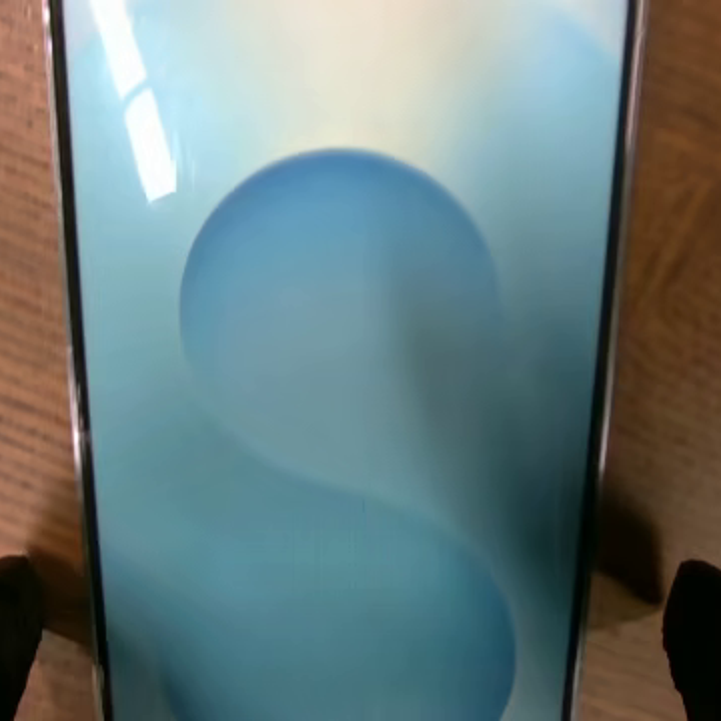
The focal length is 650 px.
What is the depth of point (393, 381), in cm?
8.8
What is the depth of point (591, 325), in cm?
9.0
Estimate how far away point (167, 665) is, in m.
0.098
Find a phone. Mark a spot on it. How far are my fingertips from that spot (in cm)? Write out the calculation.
Where the fingertips would meet: at (357, 593), depth ≈ 9.5 cm
Phone: at (343, 161), depth ≈ 8.2 cm
Forward = object depth − fingertip depth = 8.2 − 9.5 = -1.3 cm
Right of the fingertips ≈ -0.2 cm
Down from the fingertips ≈ -5.9 cm
Straight-line distance = √(forward² + right² + down²) = √((-1.3)² + (-0.2)² + (-5.9)²) = 6.0 cm
